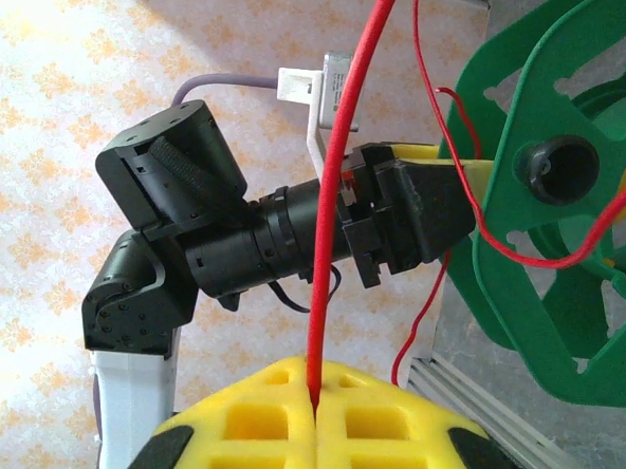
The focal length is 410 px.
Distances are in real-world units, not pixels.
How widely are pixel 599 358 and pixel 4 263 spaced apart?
31.72 inches

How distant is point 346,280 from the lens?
0.783 meters

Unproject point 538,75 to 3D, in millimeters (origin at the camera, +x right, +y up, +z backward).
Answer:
(102, 72, -183)

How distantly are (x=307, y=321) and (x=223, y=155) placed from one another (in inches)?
22.13

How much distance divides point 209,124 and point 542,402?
0.482 meters

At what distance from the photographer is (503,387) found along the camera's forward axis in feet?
1.799

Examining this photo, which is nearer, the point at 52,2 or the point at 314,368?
the point at 314,368

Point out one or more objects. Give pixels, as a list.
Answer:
- cable (335, 187)

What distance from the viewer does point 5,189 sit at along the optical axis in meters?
0.675

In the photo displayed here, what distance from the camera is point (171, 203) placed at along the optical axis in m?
0.243

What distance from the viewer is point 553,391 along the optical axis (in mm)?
236

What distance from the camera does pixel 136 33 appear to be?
0.692 metres

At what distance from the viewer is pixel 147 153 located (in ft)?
0.750

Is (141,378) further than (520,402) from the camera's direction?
No

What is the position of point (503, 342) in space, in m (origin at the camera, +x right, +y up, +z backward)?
(0.135, -0.077, -0.290)

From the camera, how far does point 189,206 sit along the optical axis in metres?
0.244

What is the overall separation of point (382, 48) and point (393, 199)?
2.082ft

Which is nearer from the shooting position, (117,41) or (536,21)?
(536,21)
